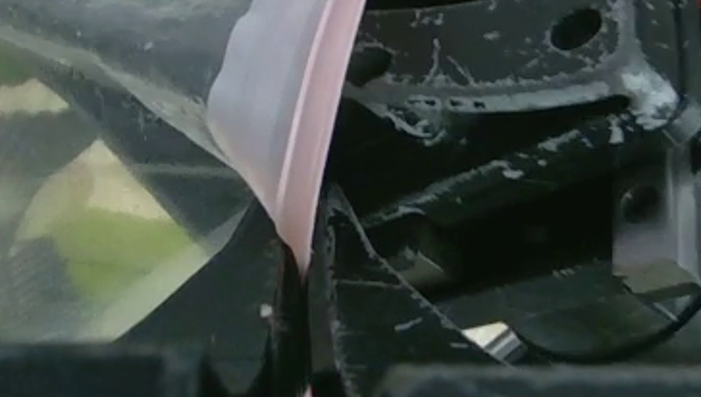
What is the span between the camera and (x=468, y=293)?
0.494ft

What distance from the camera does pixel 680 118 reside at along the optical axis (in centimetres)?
12.5

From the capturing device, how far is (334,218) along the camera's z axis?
0.125 meters

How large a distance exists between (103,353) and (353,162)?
119 millimetres

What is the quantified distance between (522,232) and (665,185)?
0.028m

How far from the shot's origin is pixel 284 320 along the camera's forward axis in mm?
91

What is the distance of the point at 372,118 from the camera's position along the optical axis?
0.141 metres

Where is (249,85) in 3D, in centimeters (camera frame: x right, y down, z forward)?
(-1.6, -1.7, 12.6)

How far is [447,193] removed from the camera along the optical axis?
0.471 ft

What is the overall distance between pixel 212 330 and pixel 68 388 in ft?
0.168

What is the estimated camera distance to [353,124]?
0.474 feet

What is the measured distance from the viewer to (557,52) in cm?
12.2

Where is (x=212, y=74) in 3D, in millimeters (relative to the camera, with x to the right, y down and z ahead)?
(-22, -20, 132)

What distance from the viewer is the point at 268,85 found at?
0.124m

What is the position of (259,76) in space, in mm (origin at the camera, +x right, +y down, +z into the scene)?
(-14, -19, 126)
